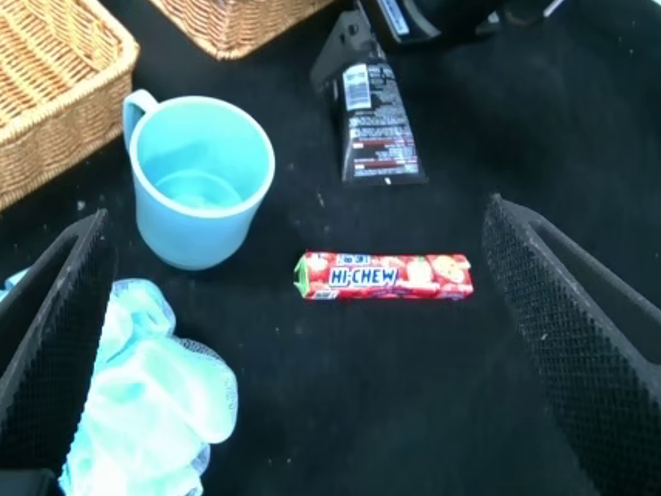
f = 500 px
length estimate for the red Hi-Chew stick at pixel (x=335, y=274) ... 12.9 cm
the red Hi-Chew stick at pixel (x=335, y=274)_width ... 2.9 cm
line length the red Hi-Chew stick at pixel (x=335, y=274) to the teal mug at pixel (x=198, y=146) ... 12.5 cm
